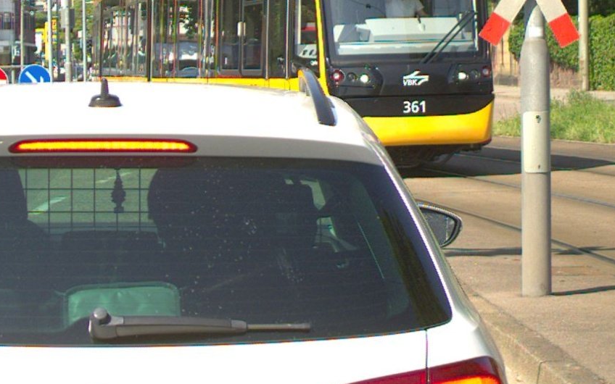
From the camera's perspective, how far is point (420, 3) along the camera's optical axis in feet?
98.3

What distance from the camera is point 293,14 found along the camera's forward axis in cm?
3044

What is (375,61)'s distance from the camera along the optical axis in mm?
29564

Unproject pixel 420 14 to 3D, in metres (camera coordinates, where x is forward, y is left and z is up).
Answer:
(30.80, -1.39, 2.18)

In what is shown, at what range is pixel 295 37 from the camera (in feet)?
99.8

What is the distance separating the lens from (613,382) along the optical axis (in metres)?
10.4

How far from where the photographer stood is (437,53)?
97.2 feet

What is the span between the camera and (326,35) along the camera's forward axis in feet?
100

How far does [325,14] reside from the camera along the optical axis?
2970cm

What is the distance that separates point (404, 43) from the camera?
95.0ft

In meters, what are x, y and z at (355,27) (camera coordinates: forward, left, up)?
(29.55, -0.58, 1.94)

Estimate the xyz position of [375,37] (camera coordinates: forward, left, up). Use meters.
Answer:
(29.75, -0.81, 1.84)

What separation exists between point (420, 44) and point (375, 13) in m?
1.91
